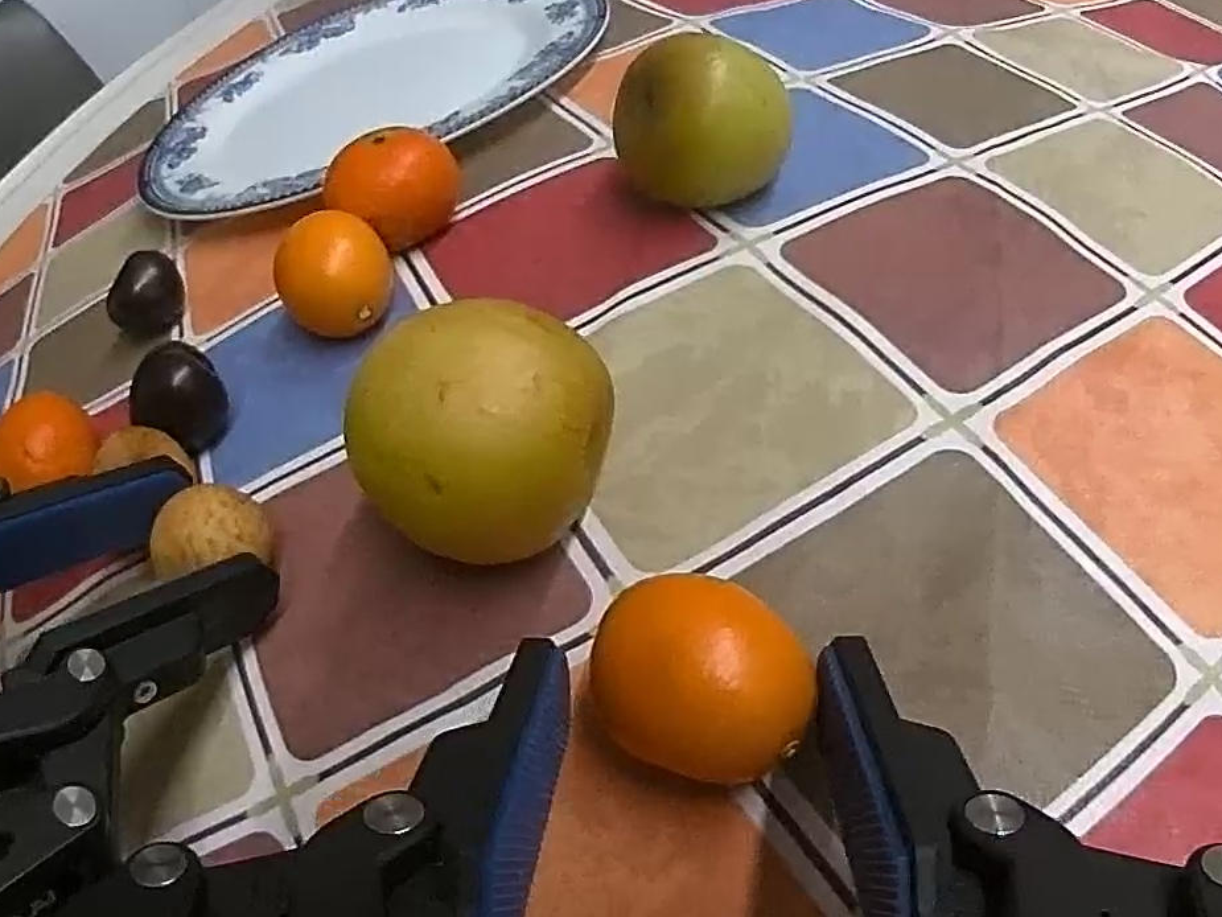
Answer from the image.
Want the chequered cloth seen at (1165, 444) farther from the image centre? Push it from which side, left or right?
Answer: left
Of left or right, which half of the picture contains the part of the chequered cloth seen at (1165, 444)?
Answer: right
